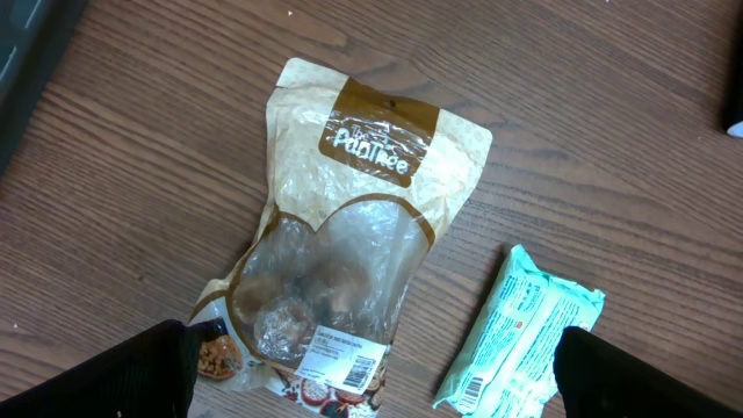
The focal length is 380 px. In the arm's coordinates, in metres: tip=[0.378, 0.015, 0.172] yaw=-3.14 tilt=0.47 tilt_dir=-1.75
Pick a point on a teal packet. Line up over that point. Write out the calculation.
Teal packet: pixel (499, 384)
Spot straight below the gripper: (349, 263)
Gap right in the image ≈ 0.106 m
Gap up in the image ≈ -0.087 m
Image right, in the arm's axes = (cos(yaw), sin(yaw)) = (cos(-3.14), sin(-3.14)) = (-1.000, -0.002)
Image up, in the arm's axes = (-sin(yaw), cos(yaw)) = (0.002, -1.000)
Move = gap right × image right + gap up × image up = 0.106 × (-1.000, -0.002) + (-0.087) × (0.002, -1.000) = (-0.106, 0.087) m
Goal = tip + move = (0.378, 0.015) + (-0.106, 0.087) = (0.272, 0.102) m
Distance to move = √((-0.106)² + 0.087²) = 0.137 m
Already lined up (within 0.02 m)? 0.137 ≥ 0.02, so no
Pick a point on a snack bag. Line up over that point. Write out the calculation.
Snack bag: pixel (377, 157)
Spot straight below the gripper: (349, 263)
Gap right in the image ≈ 0.018 m
Gap up in the image ≈ 0.070 m
Image right, in the arm's axes = (cos(yaw), sin(yaw)) = (cos(-3.14), sin(-3.14)) = (-1.000, -0.002)
Image up, in the arm's axes = (-sin(yaw), cos(yaw)) = (0.002, -1.000)
Move = gap right × image right + gap up × image up = 0.018 × (-1.000, -0.002) + 0.070 × (0.002, -1.000) = (-0.018, -0.070) m
Goal = tip + move = (0.378, 0.015) + (-0.018, -0.070) = (0.360, -0.055) m
Distance to move = √((-0.018)² + (-0.070)²) = 0.072 m
Already lined up (within 0.02 m)? 0.072 ≥ 0.02, so no
